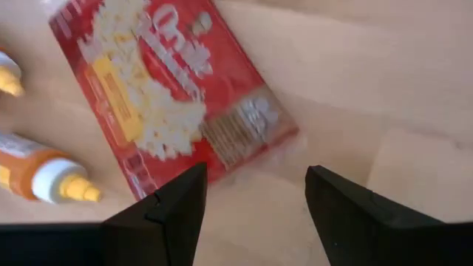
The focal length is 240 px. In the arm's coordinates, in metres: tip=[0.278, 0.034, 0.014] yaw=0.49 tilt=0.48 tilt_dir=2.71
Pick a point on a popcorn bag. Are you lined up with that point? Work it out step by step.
Popcorn bag: pixel (188, 109)
Spot straight below the gripper: (269, 165)
Offset right in the image ≈ -0.043 m
Offset up in the image ≈ 0.031 m
Image right, in the arm's axes = (cos(yaw), sin(yaw)) = (cos(0.49), sin(0.49)) = (0.882, 0.471)
Image up, in the arm's axes = (-sin(yaw), cos(yaw)) = (-0.471, 0.882)
Move = offset right × image right + offset up × image up = -0.043 × (0.882, 0.471) + 0.031 × (-0.471, 0.882) = (-0.053, 0.007) m
Target = tip + move = (0.278, 0.034) + (-0.053, 0.007) = (0.225, 0.041) m
Length of the move = √((-0.053)² + 0.007²) = 0.053 m
Lined up (within 0.02 m)? 0.053 ≥ 0.02, so no
